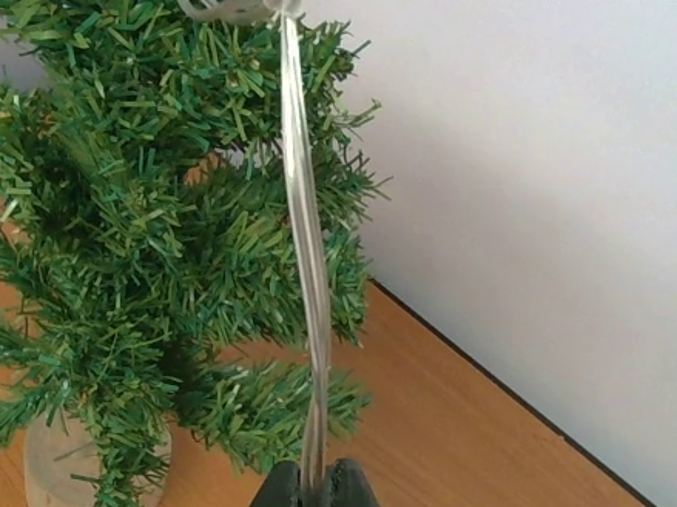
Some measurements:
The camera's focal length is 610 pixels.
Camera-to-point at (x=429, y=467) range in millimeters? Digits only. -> 519
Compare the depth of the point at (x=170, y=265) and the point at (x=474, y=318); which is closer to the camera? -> point at (x=170, y=265)
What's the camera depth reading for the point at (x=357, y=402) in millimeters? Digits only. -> 309
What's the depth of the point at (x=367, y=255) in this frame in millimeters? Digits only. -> 720
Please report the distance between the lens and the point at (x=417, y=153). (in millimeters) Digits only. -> 631
